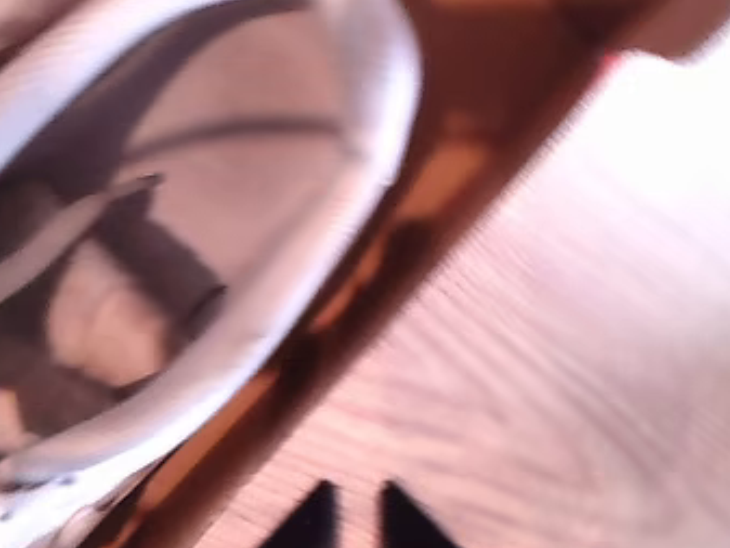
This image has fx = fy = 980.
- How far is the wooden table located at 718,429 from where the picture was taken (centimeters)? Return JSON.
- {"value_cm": 31.8}
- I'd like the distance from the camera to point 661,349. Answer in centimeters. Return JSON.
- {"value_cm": 31.3}
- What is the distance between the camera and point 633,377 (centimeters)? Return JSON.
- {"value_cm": 31.1}
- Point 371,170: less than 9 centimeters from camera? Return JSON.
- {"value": false}
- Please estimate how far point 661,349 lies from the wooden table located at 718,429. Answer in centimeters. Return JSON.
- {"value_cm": 3.3}
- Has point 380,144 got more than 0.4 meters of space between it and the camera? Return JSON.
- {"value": false}
